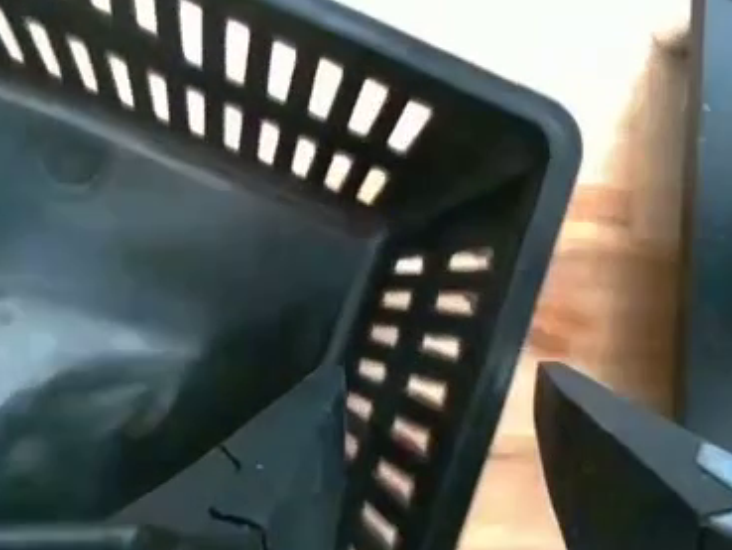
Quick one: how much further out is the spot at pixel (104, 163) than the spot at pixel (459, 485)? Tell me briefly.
Estimated 4.9cm.
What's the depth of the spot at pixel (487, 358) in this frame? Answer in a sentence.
I'd estimate 8.8cm.
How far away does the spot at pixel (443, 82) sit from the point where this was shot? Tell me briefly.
Approximately 8.7cm.
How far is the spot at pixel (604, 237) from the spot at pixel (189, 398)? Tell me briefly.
Estimated: 10.2cm.
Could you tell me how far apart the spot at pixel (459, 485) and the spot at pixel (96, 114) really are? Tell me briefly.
About 10.5cm.
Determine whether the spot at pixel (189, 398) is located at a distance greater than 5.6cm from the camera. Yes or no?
yes
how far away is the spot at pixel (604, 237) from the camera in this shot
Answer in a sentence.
The camera is 15.3cm from the spot at pixel (604, 237).
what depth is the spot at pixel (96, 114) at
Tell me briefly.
Roughly 13.6cm.
